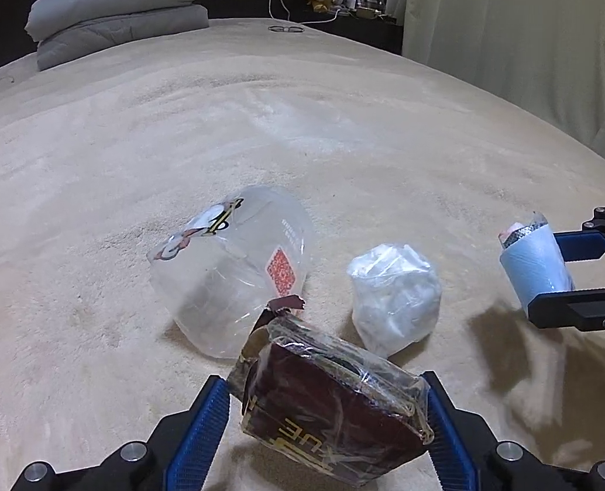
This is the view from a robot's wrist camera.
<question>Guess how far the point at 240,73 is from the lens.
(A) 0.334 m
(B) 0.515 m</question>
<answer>(B) 0.515 m</answer>
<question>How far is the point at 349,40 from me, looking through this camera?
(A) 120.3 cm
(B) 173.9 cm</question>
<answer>(A) 120.3 cm</answer>
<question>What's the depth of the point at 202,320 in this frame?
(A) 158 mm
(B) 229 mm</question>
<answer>(A) 158 mm</answer>
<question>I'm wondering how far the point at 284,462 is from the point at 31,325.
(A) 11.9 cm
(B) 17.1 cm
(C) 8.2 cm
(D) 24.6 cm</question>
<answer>(B) 17.1 cm</answer>
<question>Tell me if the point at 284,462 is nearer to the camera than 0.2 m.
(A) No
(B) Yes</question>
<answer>(B) Yes</answer>
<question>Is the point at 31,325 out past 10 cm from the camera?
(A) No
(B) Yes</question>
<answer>(B) Yes</answer>
